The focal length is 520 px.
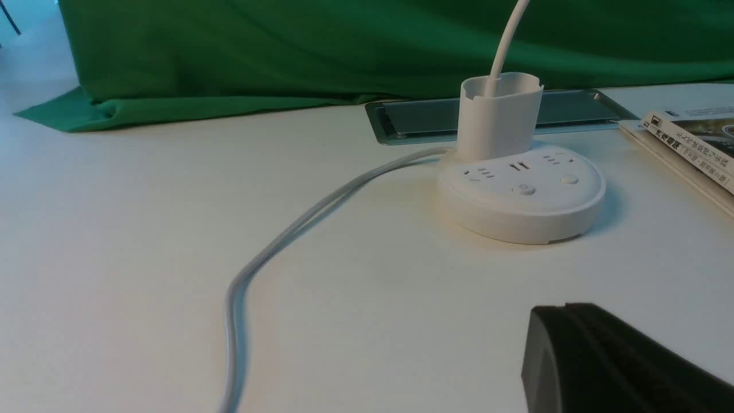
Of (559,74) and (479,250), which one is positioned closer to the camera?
(479,250)

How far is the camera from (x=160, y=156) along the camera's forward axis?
0.53 m

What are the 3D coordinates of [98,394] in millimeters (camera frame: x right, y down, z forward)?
(-150, 101, 289)

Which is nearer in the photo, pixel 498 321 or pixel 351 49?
pixel 498 321

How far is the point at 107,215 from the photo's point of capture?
44.1 centimetres

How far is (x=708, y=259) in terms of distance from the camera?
380mm

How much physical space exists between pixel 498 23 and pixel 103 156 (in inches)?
18.44

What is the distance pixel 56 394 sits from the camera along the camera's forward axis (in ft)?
0.95

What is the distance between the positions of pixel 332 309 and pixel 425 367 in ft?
0.25

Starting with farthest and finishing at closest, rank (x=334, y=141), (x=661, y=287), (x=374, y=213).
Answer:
(x=334, y=141) → (x=374, y=213) → (x=661, y=287)

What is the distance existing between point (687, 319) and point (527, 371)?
27.4 cm

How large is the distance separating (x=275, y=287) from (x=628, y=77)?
0.55 meters

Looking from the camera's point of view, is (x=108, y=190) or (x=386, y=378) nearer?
(x=386, y=378)

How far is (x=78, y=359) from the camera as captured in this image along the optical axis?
310 mm

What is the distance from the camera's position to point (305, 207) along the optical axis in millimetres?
446

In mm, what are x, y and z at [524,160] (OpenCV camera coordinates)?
(133, -45, 442)

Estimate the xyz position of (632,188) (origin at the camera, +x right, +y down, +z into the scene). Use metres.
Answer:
(0.235, -0.022, 0.465)

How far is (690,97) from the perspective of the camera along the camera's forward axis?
64.4cm

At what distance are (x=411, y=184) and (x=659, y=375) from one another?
392mm

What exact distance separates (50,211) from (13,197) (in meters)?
0.05

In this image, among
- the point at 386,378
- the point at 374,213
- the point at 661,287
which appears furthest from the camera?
the point at 374,213

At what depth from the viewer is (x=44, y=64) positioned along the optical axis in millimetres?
786

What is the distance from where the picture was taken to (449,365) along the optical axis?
303 millimetres
